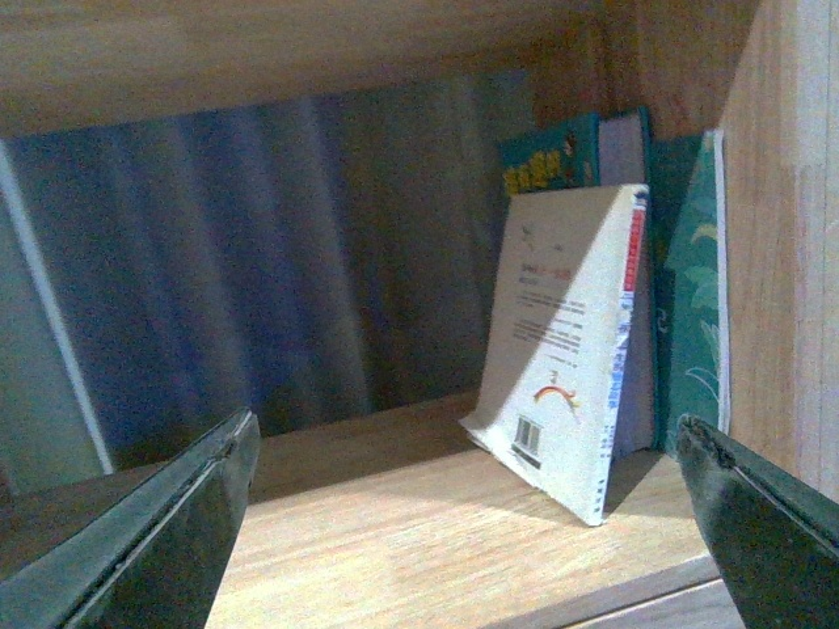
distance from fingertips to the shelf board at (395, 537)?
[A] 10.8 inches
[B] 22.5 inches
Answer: A
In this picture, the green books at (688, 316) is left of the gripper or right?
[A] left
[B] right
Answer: B
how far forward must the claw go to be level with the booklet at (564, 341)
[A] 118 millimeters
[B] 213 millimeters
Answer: B
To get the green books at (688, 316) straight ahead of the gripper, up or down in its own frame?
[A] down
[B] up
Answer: A
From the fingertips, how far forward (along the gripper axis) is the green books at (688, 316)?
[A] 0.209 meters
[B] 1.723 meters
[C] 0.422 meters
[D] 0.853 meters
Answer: A
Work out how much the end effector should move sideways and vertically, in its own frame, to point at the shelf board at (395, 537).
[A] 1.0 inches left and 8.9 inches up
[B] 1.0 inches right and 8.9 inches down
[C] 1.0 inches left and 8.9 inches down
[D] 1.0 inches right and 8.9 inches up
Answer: C
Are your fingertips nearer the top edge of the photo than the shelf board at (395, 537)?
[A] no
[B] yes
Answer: B
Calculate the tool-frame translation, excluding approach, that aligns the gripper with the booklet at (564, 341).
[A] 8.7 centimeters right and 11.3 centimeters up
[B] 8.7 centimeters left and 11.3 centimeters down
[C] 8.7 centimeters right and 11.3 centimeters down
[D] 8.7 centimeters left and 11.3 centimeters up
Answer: C
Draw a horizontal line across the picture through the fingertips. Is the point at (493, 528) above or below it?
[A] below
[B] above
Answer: A
